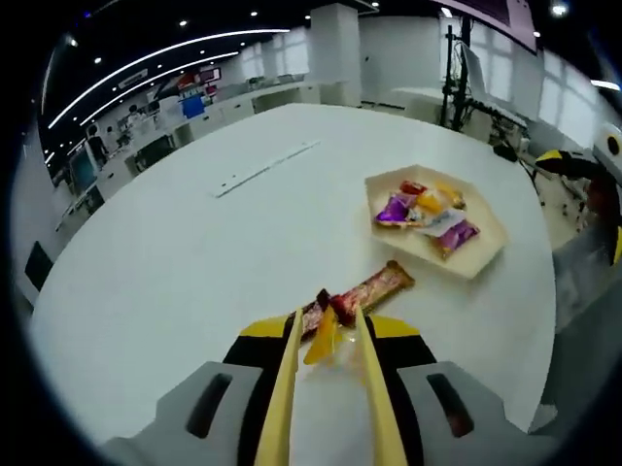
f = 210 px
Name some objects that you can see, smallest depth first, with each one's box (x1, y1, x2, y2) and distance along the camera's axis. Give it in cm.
1. yellow candy wrapper: [303, 295, 342, 365], 13.8 cm
2. red candy bar: [331, 260, 415, 325], 19.1 cm
3. beige hexagonal tray: [365, 165, 508, 279], 20.5 cm
4. purple wrapped candy: [431, 220, 480, 259], 21.1 cm
5. purple wrapped candy: [375, 193, 416, 225], 24.8 cm
6. yellow candy wrapper: [415, 191, 444, 216], 26.2 cm
7. yellow candy wrapper: [435, 182, 466, 210], 27.1 cm
8. red wrapped candy: [399, 181, 428, 195], 29.1 cm
9. white plastic strip: [212, 141, 321, 198], 37.8 cm

